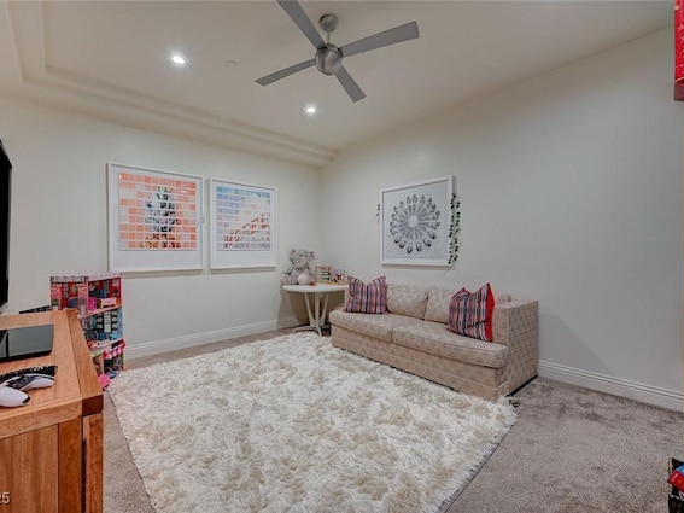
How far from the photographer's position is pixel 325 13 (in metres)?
2.05

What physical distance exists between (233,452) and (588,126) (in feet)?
11.3

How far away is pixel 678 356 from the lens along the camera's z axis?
7.53 feet

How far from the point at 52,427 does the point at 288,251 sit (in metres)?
4.07

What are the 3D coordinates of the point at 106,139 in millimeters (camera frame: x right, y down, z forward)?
(-2409, -1196, 3160)

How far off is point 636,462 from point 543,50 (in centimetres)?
276

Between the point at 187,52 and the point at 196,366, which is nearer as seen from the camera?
the point at 187,52

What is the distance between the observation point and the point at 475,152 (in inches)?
129

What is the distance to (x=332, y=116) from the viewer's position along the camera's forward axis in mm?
3612

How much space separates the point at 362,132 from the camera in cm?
412

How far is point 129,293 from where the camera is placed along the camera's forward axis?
129 inches

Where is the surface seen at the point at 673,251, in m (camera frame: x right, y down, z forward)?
(2.27, -0.03, 2.30)

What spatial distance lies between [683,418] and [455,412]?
4.98 ft

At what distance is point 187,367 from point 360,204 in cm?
289

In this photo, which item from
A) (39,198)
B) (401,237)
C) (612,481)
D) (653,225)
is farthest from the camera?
(401,237)

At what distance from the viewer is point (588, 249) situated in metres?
2.65

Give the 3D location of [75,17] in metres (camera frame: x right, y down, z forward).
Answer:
(-1.71, -1.53, 1.98)

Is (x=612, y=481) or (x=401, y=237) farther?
(x=401, y=237)

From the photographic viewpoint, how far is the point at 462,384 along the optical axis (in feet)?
8.23

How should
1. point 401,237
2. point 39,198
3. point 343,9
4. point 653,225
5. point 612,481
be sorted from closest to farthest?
point 612,481, point 343,9, point 653,225, point 39,198, point 401,237

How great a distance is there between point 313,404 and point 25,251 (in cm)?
289

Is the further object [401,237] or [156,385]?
[401,237]

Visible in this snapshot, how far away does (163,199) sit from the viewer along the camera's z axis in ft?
11.5
